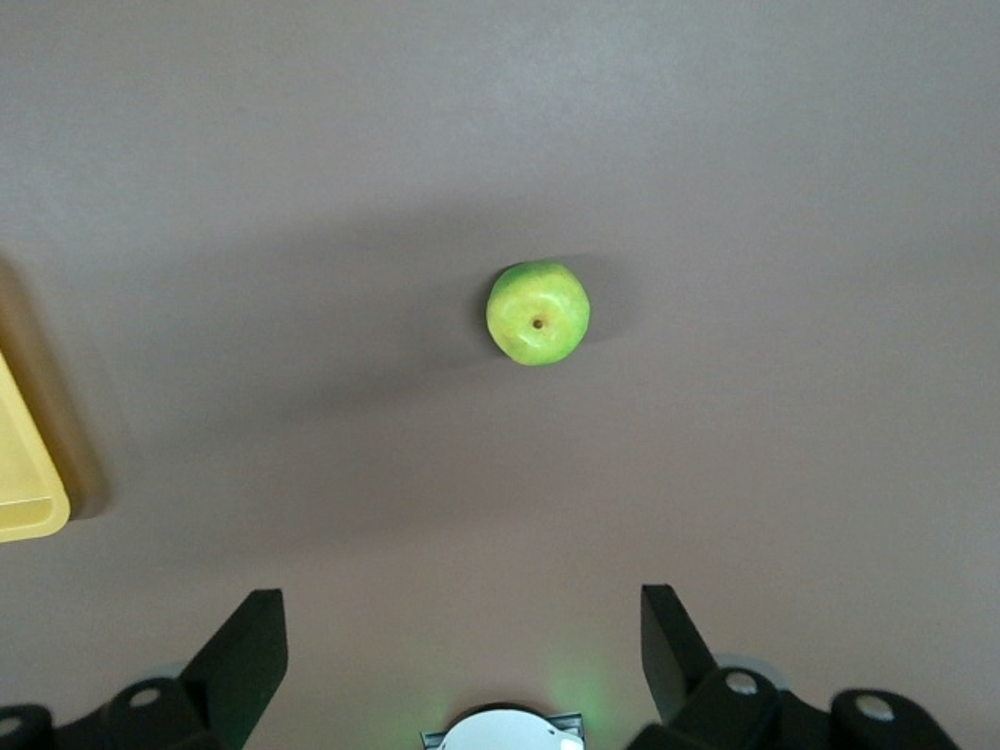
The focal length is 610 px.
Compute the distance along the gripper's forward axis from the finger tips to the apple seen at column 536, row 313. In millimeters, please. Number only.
297

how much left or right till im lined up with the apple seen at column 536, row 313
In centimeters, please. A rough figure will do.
4 right

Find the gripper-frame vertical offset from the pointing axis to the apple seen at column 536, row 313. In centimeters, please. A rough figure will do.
7 up

